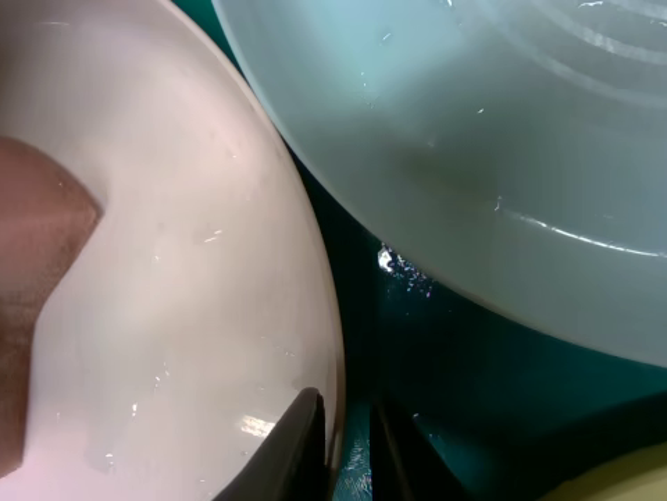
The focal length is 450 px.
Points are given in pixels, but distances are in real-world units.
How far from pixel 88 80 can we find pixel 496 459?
13.7cm

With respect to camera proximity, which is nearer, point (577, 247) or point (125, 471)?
point (577, 247)

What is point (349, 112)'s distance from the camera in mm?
92

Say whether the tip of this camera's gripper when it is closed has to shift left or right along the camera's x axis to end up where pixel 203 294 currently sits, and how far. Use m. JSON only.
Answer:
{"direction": "left", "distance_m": 0.035}

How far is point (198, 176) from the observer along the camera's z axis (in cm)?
11.1

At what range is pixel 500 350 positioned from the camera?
0.321ft

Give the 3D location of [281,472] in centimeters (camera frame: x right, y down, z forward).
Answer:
(-0.7, 3.0, 6.1)

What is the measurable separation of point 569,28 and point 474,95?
2.1 cm

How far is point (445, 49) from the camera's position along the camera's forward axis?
0.294ft

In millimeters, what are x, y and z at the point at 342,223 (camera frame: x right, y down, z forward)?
(2, -6, 105)

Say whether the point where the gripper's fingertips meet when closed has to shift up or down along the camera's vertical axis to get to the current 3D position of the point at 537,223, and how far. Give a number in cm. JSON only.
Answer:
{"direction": "up", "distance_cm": 4.0}

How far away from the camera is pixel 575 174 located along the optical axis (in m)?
0.085

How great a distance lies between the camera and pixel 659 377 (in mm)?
89

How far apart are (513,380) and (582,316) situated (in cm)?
2.5

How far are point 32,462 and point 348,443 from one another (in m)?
0.096

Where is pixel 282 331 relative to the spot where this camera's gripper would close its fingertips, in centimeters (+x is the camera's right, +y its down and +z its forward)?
(-1.4, -1.5, 1.3)

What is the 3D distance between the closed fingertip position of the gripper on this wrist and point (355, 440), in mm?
18

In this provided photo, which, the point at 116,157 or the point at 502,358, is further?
the point at 116,157

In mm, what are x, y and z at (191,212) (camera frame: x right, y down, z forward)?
(-35, -9, 113)

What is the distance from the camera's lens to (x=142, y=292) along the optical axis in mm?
119

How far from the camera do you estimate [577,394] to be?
94 millimetres

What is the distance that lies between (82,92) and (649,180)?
0.436 ft

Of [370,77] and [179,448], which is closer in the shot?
[370,77]

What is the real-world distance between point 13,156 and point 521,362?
0.464 ft

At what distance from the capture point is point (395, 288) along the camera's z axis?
4.04 inches
